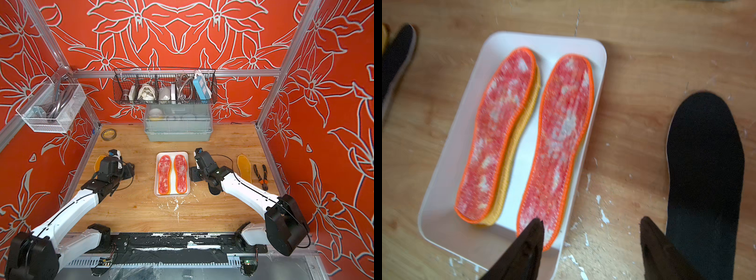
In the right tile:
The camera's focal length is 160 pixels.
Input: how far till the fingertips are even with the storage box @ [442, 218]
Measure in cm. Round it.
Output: 8 centimeters
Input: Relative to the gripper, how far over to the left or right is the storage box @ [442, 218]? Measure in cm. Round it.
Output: left: 20 centimeters
